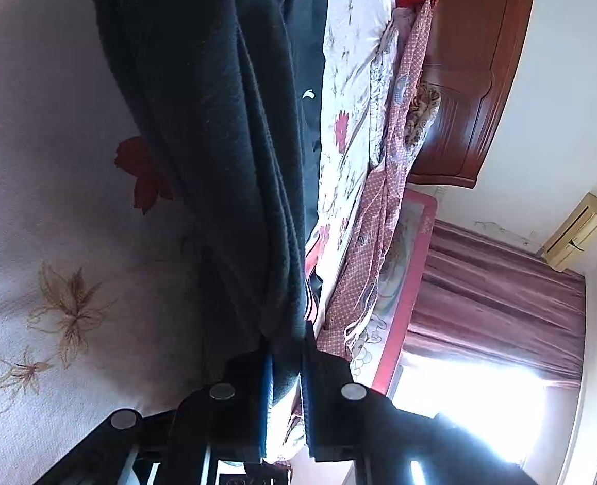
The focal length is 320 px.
**Question:** What's the camera's distance to the patterned quilt near [392, 177]? Answer in millimeters. Roughly is fine. Answer in JSON.
**Answer:** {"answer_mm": 1133}

**Question:** Which is further into the scene, the wooden headboard near [469, 53] or point [469, 371]? Answer in JSON.
**Answer:** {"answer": "point [469, 371]"}

**Question:** Which of point [521, 215] or point [369, 223] is the shorter distance from the camera? Answer in JSON.
**Answer:** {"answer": "point [369, 223]"}

**Question:** Tell me if point [388, 144] is nearer to the camera than 2000 millimeters. Answer in JSON.
**Answer:** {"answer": true}

**Question:** I want to know how far point [464, 80] is from the camera. Answer in millimeters. Roughly is fine. Answer in JSON.
**Answer:** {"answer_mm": 1454}

**Question:** In this picture, how far from the camera is point [17, 204]? Answer in millimeters. Roughly is fine. Answer in JSON.
**Answer:** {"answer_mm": 88}

**Question:** How far is point [77, 176] from me, looking through this camera? Answer in millimeters. Roughly is fine. Answer in JSON.
**Answer:** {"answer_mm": 115}

